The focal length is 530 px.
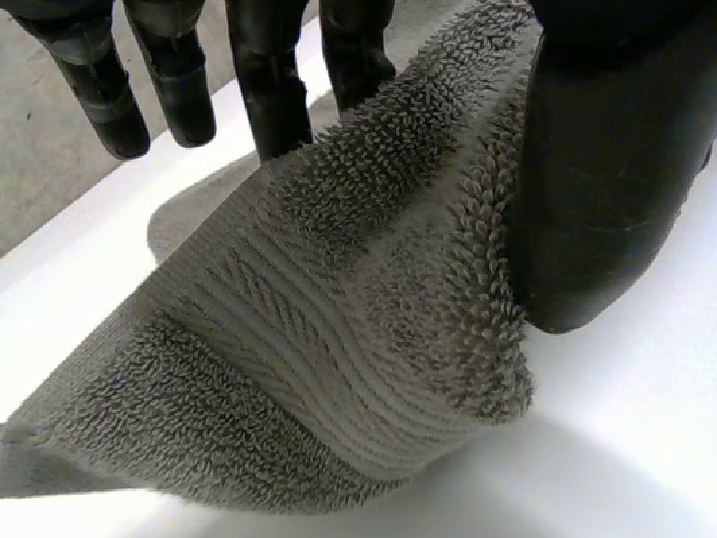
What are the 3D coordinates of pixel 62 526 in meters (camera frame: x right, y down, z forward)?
(-0.155, 0.135, 0.267)

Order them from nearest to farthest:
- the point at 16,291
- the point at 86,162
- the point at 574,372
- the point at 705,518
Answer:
the point at 705,518
the point at 574,372
the point at 16,291
the point at 86,162

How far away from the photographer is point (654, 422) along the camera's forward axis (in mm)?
239

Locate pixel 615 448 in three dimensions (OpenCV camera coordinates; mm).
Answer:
(116, 81, 235)

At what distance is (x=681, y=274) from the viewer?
11.61 inches

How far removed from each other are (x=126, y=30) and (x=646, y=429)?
2.170ft

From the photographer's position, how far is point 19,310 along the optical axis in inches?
17.08

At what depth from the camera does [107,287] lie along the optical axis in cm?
41.9

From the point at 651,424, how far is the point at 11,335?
0.45m

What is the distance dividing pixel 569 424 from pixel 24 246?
23.66 inches

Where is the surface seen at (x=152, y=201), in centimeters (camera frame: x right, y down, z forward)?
(-19.9, -6.5, 51.1)

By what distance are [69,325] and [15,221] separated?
29.3cm

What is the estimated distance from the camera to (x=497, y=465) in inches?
9.53

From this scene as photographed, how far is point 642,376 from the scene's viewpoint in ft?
0.84

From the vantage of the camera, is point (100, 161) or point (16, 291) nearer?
point (16, 291)

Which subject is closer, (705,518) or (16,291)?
(705,518)

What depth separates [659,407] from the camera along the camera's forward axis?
244mm

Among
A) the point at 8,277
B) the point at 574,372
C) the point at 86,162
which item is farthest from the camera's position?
the point at 86,162

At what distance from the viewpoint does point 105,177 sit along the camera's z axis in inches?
25.31

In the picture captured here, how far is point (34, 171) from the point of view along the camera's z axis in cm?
60.7

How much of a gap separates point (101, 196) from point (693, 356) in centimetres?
58.0

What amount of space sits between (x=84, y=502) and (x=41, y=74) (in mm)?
507
